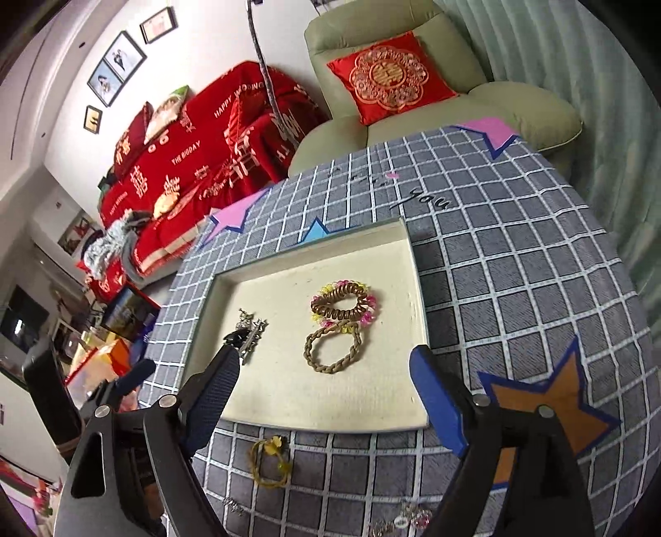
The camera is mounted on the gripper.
So how far away from us is the spot at x=414, y=224 in this picture in meters? Leave out the unit. -> 0.295
So how far away from us is the spot at x=371, y=178 in this picture in meters? Leave out the unit. -> 0.389
So how far away from us is the spot at x=284, y=188 in this picture in meters? Leave out the unit. -> 0.520
So how far away from us is the spot at x=470, y=117 in this picture in meters? Leave out the unit. -> 0.547
